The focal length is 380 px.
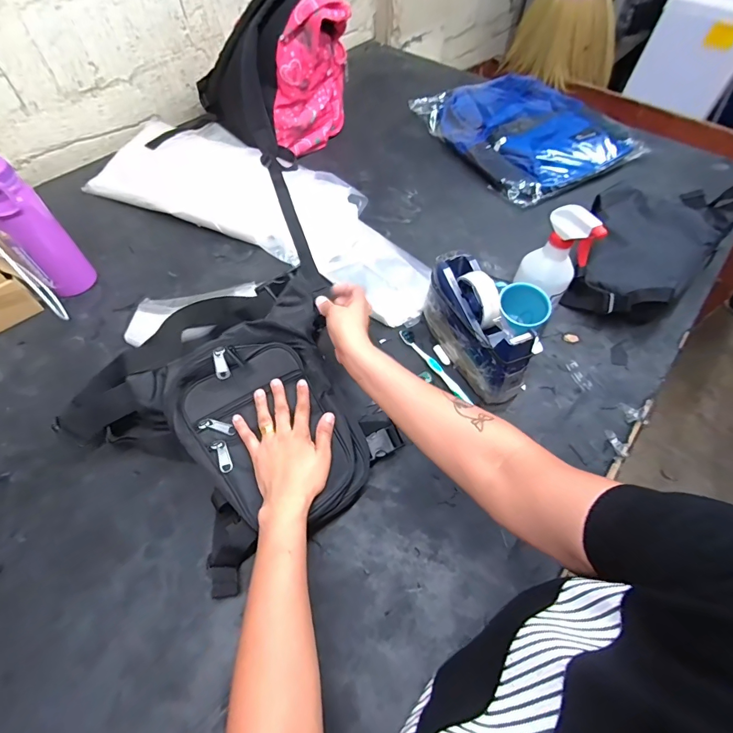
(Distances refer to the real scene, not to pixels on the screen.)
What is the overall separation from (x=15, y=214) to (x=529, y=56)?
185.8 cm

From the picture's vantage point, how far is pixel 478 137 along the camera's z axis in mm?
885

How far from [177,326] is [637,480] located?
1.563m

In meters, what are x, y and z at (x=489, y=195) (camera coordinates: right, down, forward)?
(0.268, -0.372, 0.831)

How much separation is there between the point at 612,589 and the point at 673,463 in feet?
4.859

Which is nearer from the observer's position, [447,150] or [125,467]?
[125,467]

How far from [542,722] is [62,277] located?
814mm

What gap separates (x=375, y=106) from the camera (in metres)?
1.029

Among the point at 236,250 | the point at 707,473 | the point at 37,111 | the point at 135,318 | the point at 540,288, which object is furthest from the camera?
the point at 707,473

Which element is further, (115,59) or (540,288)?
(115,59)

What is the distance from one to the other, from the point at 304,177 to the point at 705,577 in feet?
2.672

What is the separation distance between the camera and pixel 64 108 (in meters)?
0.837

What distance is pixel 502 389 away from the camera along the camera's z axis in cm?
52.7

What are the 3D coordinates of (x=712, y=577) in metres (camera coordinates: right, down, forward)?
(0.171, 0.104, 0.190)

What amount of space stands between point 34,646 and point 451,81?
1.444 meters

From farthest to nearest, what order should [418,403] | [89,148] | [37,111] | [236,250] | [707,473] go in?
[707,473], [89,148], [37,111], [236,250], [418,403]

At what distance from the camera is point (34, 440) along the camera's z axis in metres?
0.524

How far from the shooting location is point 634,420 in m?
0.543

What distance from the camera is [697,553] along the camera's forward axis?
205mm

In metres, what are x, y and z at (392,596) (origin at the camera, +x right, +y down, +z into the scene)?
(0.029, 0.256, 0.426)

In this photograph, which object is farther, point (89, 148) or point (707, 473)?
point (707, 473)

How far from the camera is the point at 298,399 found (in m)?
0.493

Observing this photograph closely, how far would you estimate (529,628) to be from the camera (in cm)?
25.1
